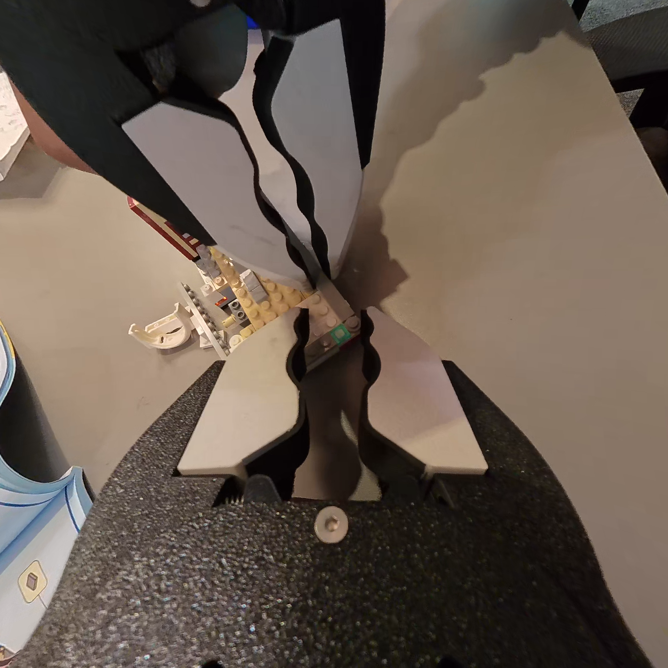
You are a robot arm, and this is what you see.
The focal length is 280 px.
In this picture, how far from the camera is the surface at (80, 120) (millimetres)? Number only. 68
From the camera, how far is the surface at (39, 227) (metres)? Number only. 0.241
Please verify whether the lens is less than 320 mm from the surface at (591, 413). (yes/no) yes
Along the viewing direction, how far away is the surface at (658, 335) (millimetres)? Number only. 136
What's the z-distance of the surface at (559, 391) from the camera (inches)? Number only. 5.3
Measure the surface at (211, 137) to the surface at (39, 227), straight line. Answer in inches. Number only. 10.8
